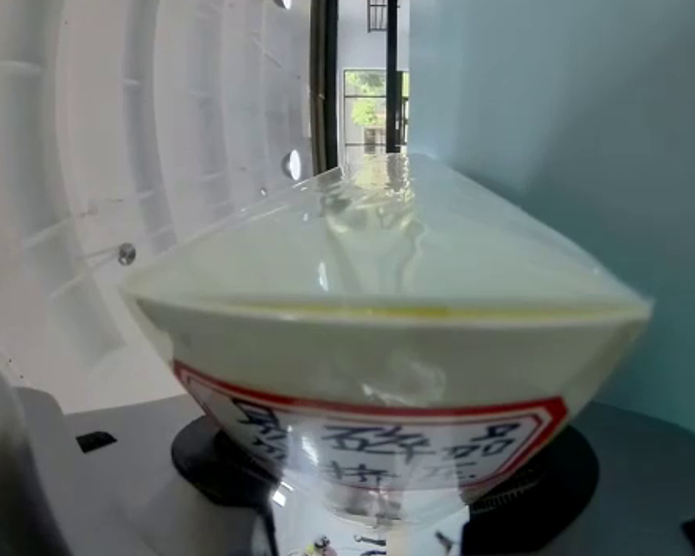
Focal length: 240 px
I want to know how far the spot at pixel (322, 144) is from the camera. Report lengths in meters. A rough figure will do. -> 0.63m, roughly.
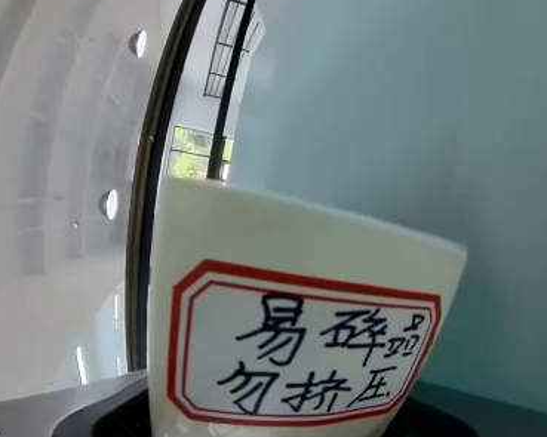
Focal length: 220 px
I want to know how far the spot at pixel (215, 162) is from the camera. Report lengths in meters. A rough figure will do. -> 0.80m, roughly.
